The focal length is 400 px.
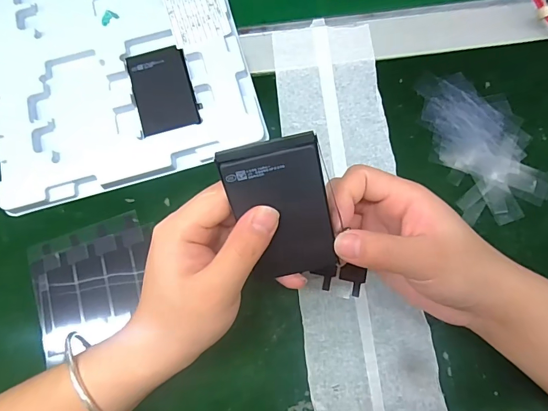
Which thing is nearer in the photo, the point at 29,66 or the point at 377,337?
the point at 377,337

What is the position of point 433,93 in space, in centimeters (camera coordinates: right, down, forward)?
(13.8, -9.7, 34.2)

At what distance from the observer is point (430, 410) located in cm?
27.4

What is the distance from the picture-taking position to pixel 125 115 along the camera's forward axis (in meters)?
0.343

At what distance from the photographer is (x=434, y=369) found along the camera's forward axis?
0.924 feet

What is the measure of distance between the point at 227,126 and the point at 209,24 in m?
0.100

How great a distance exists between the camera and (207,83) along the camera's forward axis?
34.3 centimetres

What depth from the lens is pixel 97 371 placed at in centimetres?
21.7

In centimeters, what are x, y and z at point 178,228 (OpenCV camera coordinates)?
(-4.9, 1.2, 20.4)

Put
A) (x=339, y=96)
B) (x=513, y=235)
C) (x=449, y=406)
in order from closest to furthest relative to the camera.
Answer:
(x=449, y=406) → (x=513, y=235) → (x=339, y=96)

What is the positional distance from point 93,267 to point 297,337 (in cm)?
16.8

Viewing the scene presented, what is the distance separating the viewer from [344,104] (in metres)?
0.344

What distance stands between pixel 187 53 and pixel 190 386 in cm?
27.1

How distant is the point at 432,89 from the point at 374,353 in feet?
0.735

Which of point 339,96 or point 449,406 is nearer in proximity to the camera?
point 449,406

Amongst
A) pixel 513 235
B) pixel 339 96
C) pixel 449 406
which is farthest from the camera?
pixel 339 96

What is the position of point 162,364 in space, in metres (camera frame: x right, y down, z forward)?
(-0.059, 0.084, 0.211)

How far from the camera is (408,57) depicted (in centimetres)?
34.8

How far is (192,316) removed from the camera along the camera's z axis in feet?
0.648

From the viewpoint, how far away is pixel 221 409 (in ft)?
0.922

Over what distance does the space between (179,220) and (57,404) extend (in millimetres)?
126

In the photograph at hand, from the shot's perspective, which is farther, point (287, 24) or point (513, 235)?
point (287, 24)

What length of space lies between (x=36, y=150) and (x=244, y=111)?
17.5 cm
